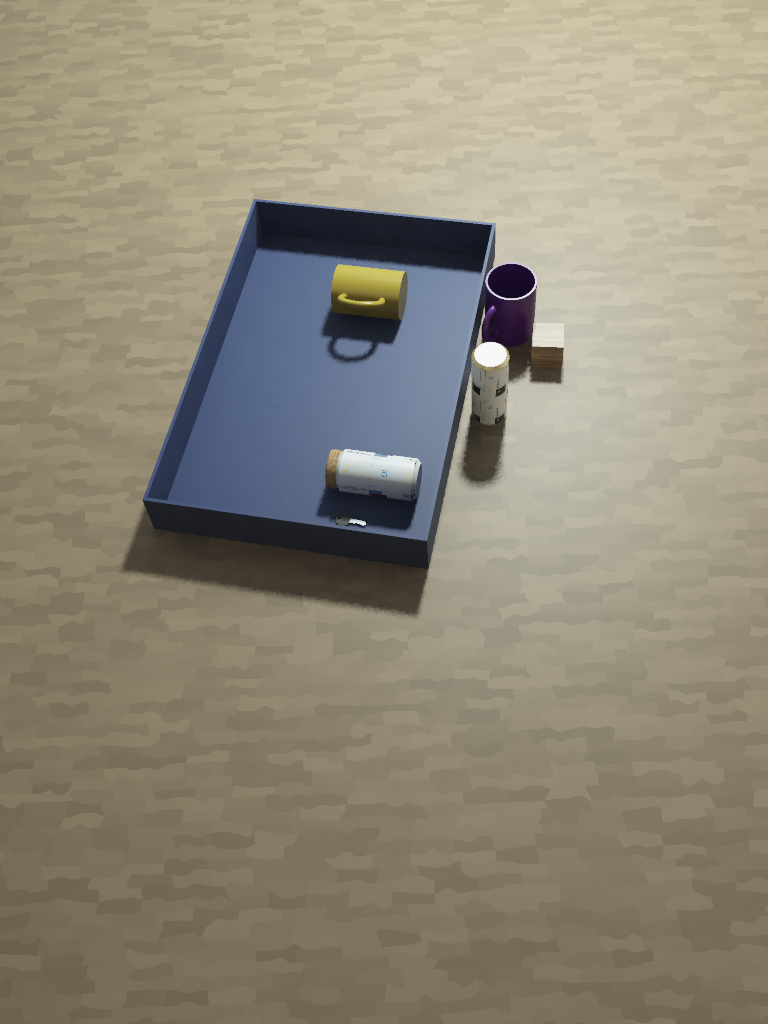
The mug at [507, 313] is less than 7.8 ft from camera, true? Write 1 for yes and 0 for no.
1
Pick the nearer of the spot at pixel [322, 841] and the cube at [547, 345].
The spot at pixel [322, 841] is the nearer one.
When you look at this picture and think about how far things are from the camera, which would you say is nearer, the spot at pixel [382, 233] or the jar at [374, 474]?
That would be the jar at [374, 474].
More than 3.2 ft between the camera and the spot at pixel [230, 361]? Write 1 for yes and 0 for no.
1
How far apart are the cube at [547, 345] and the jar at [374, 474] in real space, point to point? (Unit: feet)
Around 1.1 ft.
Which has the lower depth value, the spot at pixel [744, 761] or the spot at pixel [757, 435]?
Should be the spot at pixel [744, 761].
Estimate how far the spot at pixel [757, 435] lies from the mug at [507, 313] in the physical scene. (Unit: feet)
It comes to 1.3 ft.
